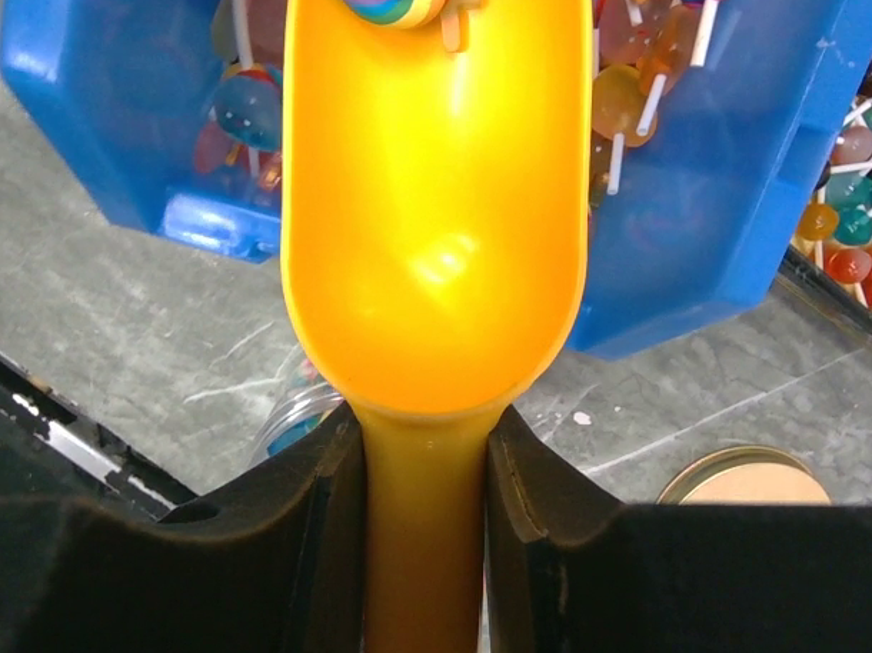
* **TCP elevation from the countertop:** 9.6 centimeters.
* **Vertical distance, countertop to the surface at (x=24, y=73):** 11.3 centimeters.
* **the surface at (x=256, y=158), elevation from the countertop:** 3.9 centimeters.
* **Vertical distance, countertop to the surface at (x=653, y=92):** 6.4 centimeters.
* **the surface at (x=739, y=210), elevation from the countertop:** 10.9 centimeters.
